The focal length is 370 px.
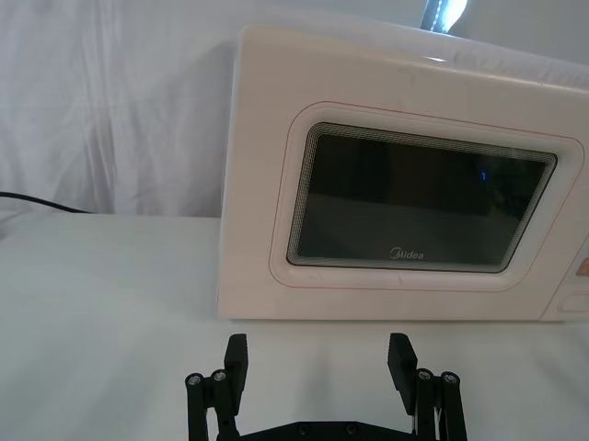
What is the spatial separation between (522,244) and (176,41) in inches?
18.98

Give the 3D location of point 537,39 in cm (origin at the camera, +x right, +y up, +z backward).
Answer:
(54.9, 41.9, -83.0)

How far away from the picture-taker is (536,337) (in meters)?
0.39

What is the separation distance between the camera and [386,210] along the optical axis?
0.31m

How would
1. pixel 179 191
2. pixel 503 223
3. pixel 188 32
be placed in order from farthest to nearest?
1. pixel 179 191
2. pixel 188 32
3. pixel 503 223

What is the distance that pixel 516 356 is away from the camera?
0.36 meters

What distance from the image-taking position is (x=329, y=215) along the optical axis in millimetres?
302

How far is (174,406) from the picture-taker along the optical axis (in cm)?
26.0

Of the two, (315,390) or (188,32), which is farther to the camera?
(188,32)

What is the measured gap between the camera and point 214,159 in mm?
563

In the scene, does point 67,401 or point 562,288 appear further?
point 562,288

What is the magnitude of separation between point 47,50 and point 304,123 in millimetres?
406

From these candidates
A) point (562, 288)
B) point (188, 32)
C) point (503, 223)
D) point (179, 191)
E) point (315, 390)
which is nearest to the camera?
point (315, 390)

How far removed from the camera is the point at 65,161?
1.698 ft

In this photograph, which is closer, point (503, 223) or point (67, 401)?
point (67, 401)

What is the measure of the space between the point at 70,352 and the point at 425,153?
1.065 ft

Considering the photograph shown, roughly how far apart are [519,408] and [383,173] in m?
0.23

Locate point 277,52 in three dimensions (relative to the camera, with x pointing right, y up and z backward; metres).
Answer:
(-0.013, 0.108, -0.233)

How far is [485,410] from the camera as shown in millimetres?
294

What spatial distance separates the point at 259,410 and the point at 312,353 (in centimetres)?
7.4

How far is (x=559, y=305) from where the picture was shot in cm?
39.7

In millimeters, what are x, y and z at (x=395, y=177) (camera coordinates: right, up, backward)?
(79, 35, -297)

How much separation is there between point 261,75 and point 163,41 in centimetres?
32.2
